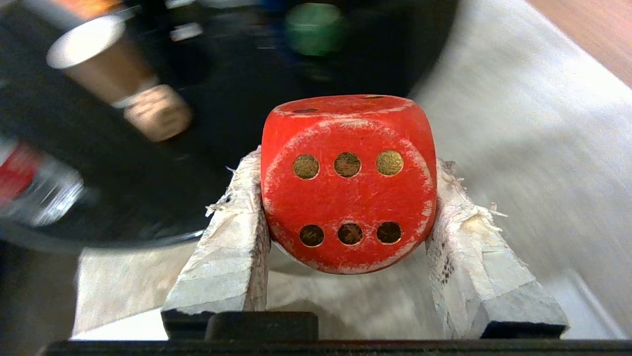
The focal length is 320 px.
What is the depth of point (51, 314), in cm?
82.4
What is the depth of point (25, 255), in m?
0.927
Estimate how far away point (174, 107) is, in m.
0.406
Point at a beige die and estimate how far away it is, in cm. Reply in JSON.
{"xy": [156, 112], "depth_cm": 39.5}
